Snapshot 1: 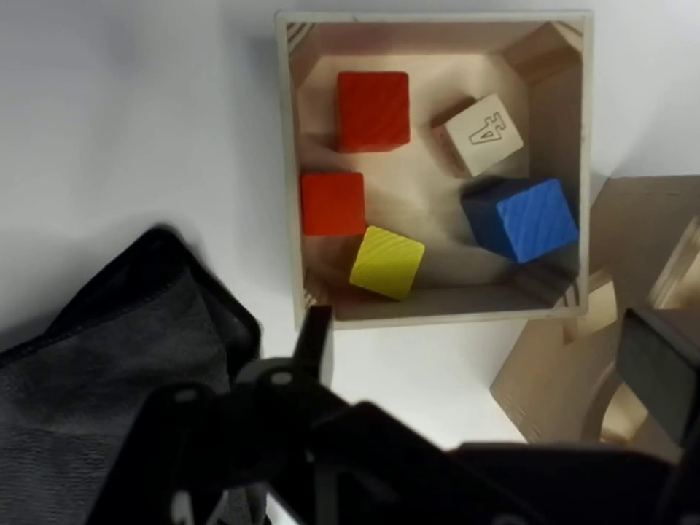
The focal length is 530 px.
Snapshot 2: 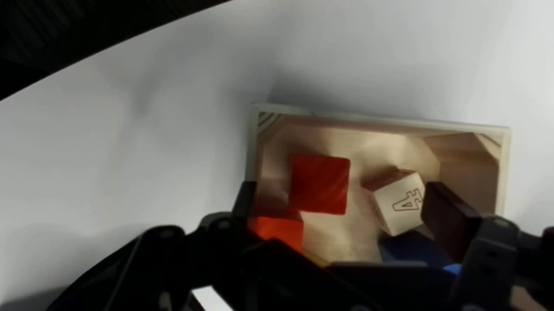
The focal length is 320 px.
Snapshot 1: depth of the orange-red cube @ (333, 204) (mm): 255
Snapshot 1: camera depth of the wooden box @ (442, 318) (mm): 236
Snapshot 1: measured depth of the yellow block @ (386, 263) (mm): 264
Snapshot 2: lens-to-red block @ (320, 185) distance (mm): 178
